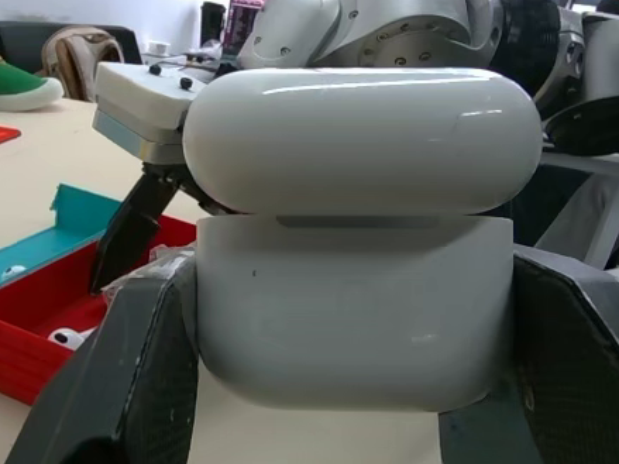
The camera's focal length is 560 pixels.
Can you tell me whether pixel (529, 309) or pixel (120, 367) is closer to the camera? pixel (120, 367)
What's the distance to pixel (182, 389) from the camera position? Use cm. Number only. 7.9
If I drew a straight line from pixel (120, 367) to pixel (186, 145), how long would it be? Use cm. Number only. 3.3
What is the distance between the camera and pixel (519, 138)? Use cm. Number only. 7.8
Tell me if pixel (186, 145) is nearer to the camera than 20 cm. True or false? True
